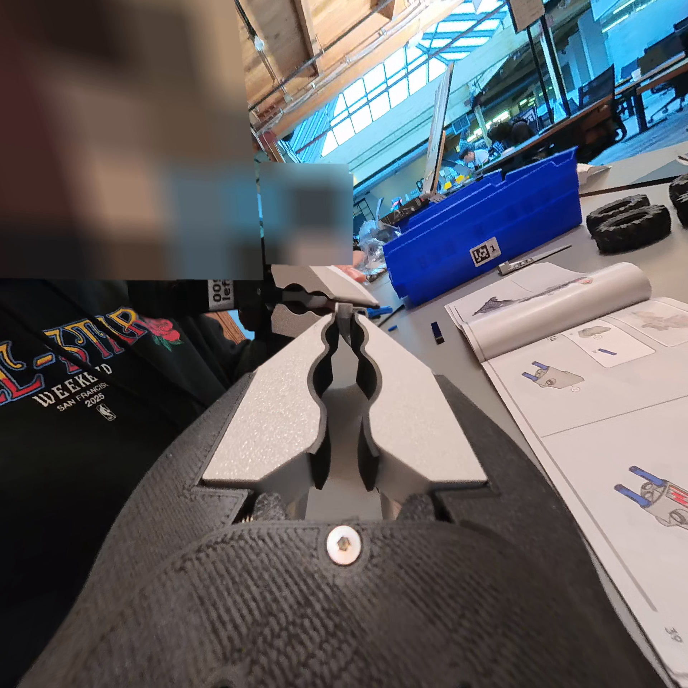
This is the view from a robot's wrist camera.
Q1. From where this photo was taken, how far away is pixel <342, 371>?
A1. 41.4 cm

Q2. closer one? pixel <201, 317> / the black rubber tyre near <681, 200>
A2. The black rubber tyre near <681, 200>

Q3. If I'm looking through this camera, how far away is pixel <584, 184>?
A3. 61.7 cm

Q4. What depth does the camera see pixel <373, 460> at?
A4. 7.1 cm

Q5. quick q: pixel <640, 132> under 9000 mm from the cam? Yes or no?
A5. Yes

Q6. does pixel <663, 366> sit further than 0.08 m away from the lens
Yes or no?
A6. Yes

